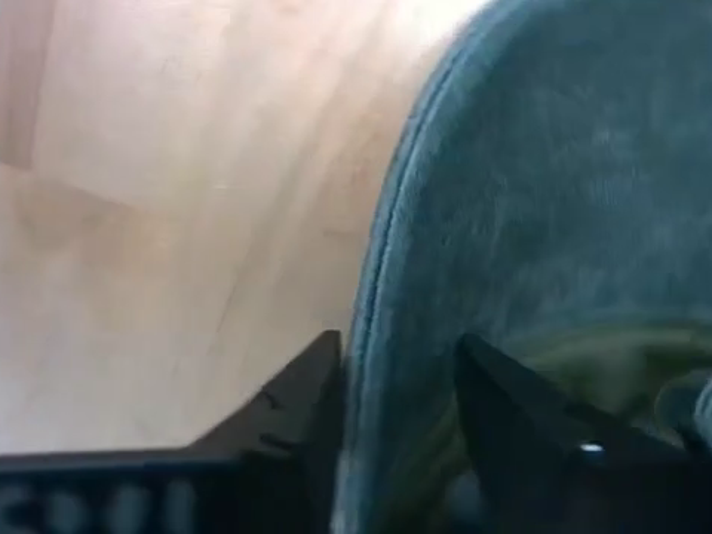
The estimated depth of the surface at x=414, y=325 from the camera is 11.0 cm.
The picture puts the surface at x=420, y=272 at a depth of 10.7 cm.
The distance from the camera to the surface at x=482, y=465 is 8.8 cm.
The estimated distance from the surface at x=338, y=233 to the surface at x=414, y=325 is 2.7 cm.
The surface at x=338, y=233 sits 10.8 cm from the camera.
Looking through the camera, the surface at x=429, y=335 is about 11.1 cm away.
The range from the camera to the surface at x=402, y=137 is 10.1 cm.
